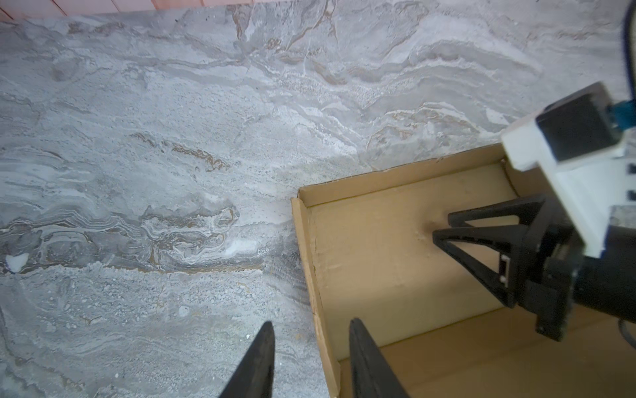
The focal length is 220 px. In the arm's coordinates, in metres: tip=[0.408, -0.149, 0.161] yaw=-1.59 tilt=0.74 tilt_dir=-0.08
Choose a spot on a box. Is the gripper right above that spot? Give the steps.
Box: pixel (460, 346)
Spot straight below the gripper: (301, 296)
Error right in the picture ≈ 0.149 m
Error up in the picture ≈ -0.040 m
Picture right, in the arm's axes = (cos(yaw), sin(yaw)) = (cos(-1.59), sin(-1.59)) = (-0.019, -1.000)
Picture up, in the arm's axes = (-sin(yaw), cos(yaw)) = (1.000, -0.019)
Move = error right × picture right + error up × picture up = 0.149 × (-0.019, -1.000) + (-0.040) × (1.000, -0.019) = (-0.043, -0.148) m
New position = tip + move = (0.408, -0.149) + (-0.043, -0.148) = (0.365, -0.297) m
Distance to move = √((-0.043)² + (-0.148)²) = 0.154 m
Lined up (within 0.02 m)? 0.154 ≥ 0.02, so no
